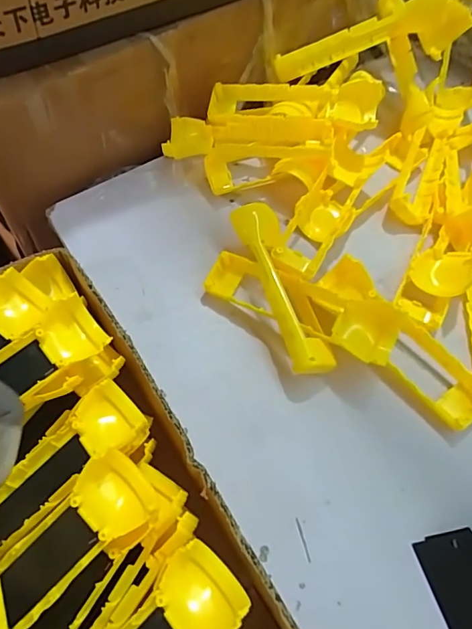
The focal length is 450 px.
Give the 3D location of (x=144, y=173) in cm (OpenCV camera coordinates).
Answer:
(-10.6, -15.5, 48.6)

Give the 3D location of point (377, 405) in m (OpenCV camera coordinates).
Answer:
(0.109, 0.074, 0.398)

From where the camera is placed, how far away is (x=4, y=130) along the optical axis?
372mm

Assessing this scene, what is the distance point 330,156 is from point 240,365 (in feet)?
0.716

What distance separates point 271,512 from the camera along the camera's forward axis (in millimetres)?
350

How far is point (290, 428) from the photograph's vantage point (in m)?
0.380

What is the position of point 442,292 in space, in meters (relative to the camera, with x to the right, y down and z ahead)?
(0.170, -0.019, 0.430)

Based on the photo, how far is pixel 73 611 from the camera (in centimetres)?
27.8

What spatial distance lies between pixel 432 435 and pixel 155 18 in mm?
432

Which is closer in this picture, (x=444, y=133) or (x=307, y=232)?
(x=307, y=232)

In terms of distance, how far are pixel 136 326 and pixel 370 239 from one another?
25.0cm

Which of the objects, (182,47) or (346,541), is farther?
(182,47)

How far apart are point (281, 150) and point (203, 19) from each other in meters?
0.145

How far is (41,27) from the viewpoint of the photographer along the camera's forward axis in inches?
14.01

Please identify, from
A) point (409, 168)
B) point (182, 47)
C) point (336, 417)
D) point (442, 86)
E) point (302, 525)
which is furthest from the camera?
point (442, 86)

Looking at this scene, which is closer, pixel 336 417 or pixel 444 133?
pixel 336 417

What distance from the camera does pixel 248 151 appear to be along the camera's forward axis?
0.469 meters

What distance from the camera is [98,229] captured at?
45.0cm

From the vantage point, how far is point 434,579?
0.345 m

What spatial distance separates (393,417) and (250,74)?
38.5 cm

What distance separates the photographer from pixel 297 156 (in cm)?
46.1

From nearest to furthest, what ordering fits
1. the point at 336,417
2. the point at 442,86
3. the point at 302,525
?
the point at 302,525 < the point at 336,417 < the point at 442,86

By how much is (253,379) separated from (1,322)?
215 mm
